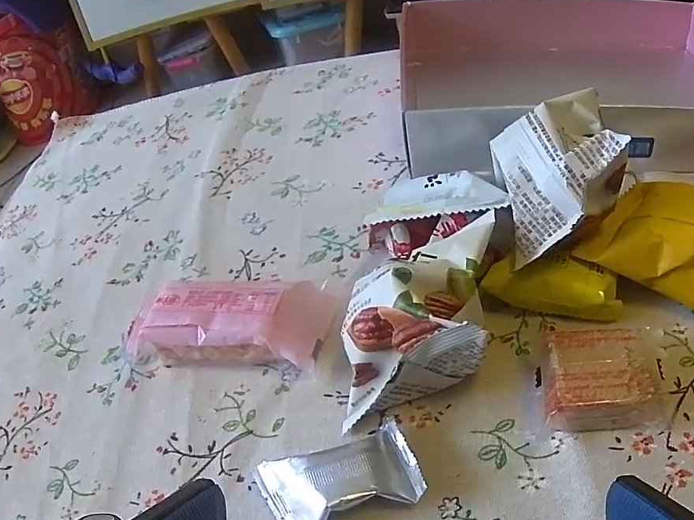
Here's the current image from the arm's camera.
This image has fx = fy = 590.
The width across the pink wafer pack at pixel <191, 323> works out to 0.038 m.
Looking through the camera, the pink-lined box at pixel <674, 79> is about 0.396 m away.
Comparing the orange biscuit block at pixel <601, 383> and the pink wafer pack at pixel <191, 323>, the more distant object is the pink wafer pack.
